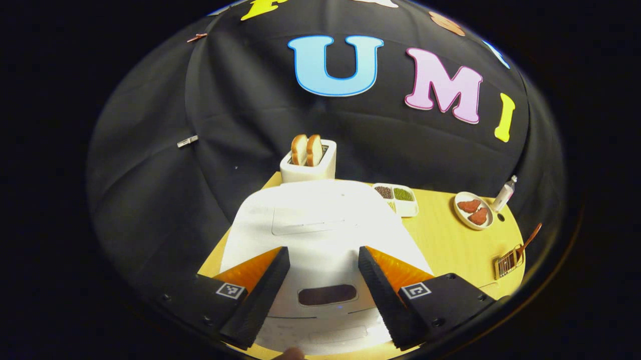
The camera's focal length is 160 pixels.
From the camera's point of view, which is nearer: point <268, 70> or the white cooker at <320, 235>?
white cooker at <320, 235>
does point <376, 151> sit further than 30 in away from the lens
no
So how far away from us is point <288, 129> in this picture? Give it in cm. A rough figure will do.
57
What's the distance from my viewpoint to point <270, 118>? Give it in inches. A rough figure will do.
21
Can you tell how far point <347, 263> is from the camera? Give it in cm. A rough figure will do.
15
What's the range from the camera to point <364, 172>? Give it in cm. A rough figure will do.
62
